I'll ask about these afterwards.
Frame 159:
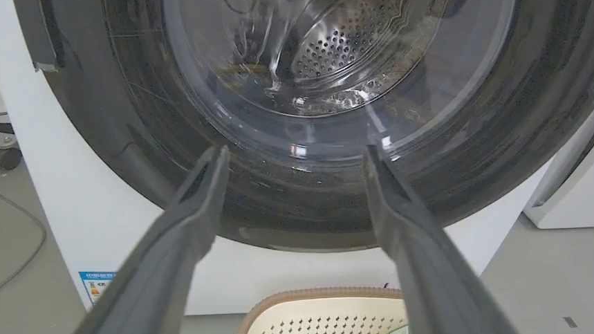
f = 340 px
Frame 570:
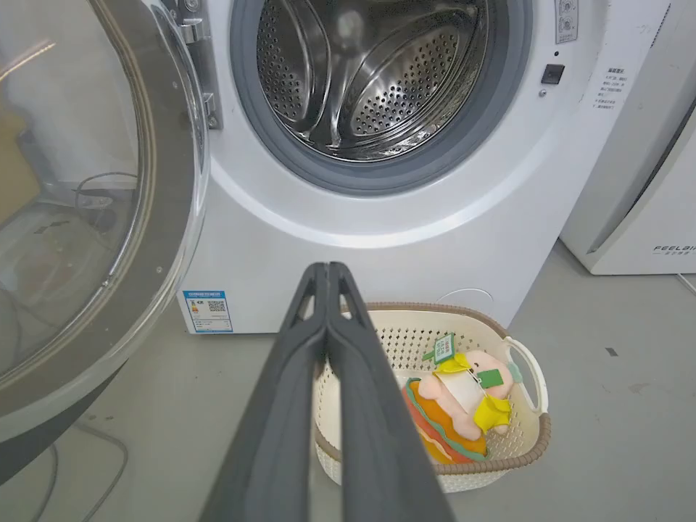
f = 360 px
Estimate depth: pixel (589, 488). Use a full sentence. Pixel (589, 488) appears at a camera distance of 51.6 centimetres.
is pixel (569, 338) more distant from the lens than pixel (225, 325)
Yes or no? Yes.
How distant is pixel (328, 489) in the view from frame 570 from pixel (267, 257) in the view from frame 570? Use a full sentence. The direct distance between pixel (267, 257) in the view from frame 570 and pixel (328, 489) in the view from frame 570 works out to 33.9 centimetres.
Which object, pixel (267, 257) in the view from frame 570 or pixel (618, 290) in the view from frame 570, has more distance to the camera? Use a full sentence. Comparing pixel (267, 257) in the view from frame 570 with pixel (618, 290) in the view from frame 570, the object at greater depth is pixel (618, 290) in the view from frame 570.
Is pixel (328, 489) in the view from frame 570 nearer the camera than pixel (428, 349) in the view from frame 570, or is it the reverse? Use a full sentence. Looking at pixel (328, 489) in the view from frame 570 and pixel (428, 349) in the view from frame 570, what sits nearer the lens is pixel (328, 489) in the view from frame 570.
